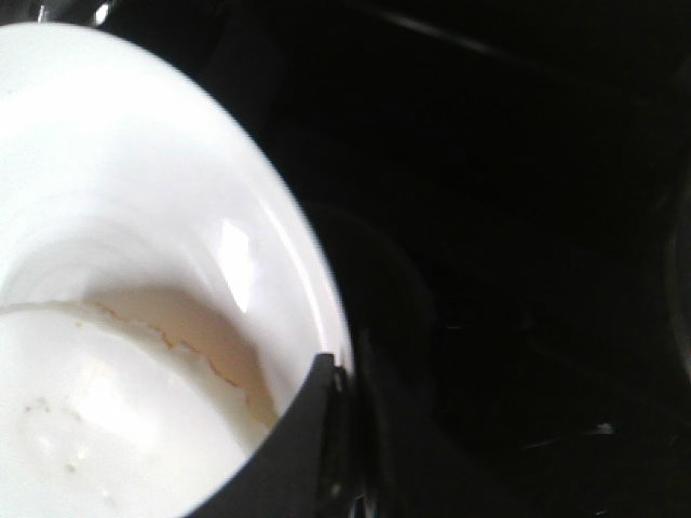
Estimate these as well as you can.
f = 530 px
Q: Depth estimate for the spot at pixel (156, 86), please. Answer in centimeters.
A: 12.4 cm
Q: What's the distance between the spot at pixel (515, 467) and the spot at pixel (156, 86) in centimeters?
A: 17.2 cm
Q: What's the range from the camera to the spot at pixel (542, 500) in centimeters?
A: 18.9 cm
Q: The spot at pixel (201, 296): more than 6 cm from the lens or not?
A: yes
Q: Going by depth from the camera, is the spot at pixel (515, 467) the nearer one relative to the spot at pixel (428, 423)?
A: no
